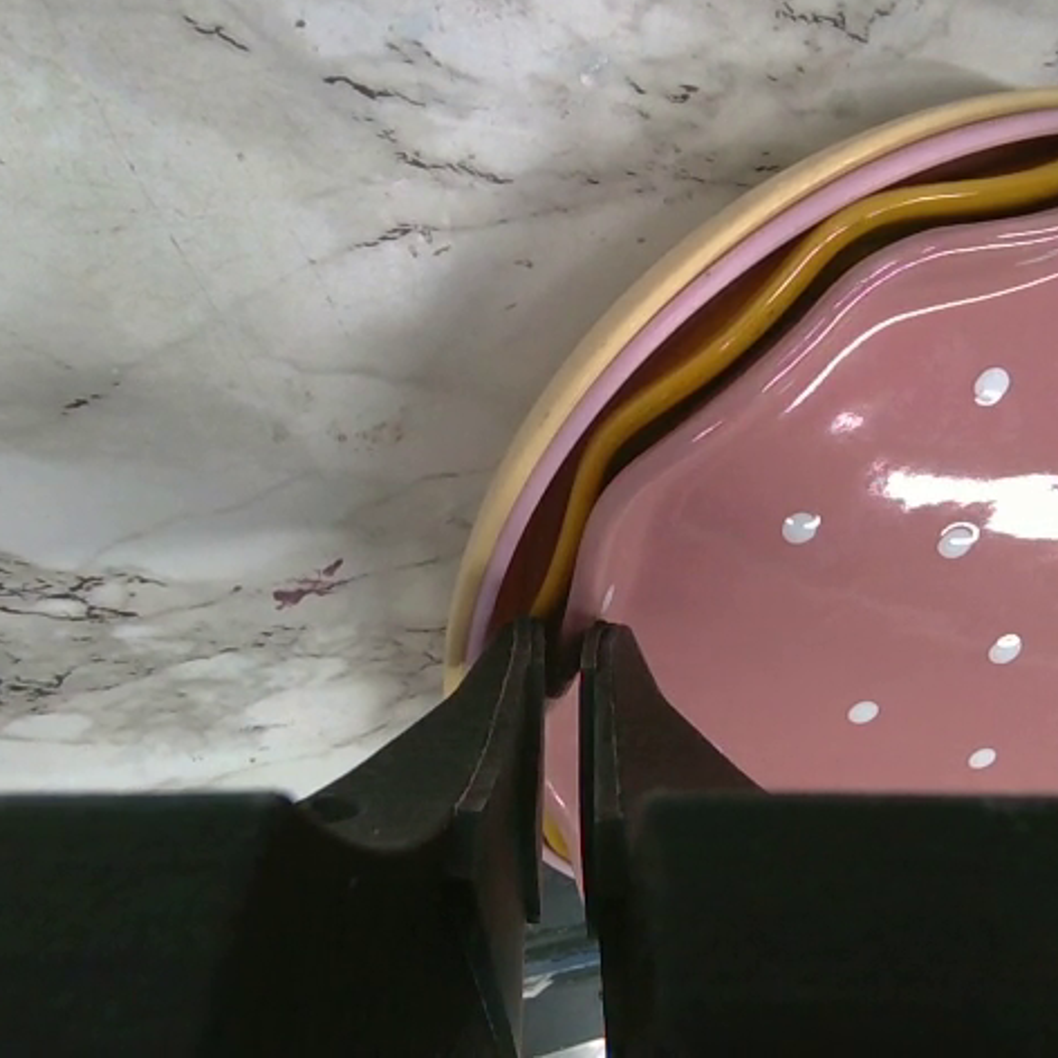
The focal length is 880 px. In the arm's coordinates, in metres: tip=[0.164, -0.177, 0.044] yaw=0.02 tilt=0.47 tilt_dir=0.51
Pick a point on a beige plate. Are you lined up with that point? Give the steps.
Beige plate: at (709, 240)
Where the gripper would land: (501, 523)
Error right in the image ≈ 0.028 m
Error up in the image ≈ 0.060 m
Image right, in the arm's axes = (cos(yaw), sin(yaw)) = (cos(0.02), sin(0.02)) = (1.000, 0.020)
Image up, in the arm's axes = (-sin(yaw), cos(yaw)) = (-0.020, 1.000)
Move = error right × image right + error up × image up = 0.028 × (1.000, 0.020) + 0.060 × (-0.020, 1.000) = (0.027, 0.061) m
Target = tip + move = (0.164, -0.177) + (0.027, 0.061) = (0.191, -0.116) m
Length of the move = √(0.027² + 0.061²) = 0.067 m
Lined up (within 0.02 m)? 0.067 ≥ 0.02, so no
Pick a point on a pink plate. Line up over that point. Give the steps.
Pink plate: at (994, 521)
Where the gripper would land: (501, 523)
Error right in the image ≈ 0.084 m
Error up in the image ≈ 0.005 m
Image right, in the arm's axes = (cos(yaw), sin(yaw)) = (cos(0.02), sin(0.02)) = (1.000, 0.020)
Image up, in the arm's axes = (-sin(yaw), cos(yaw)) = (-0.020, 1.000)
Move = error right × image right + error up × image up = 0.084 × (1.000, 0.020) + 0.005 × (-0.020, 1.000) = (0.084, 0.007) m
Target = tip + move = (0.164, -0.177) + (0.084, 0.007) = (0.248, -0.170) m
Length of the move = √(0.084² + 0.007²) = 0.084 m
Already lined up (within 0.02 m)? 0.084 ≥ 0.02, so no
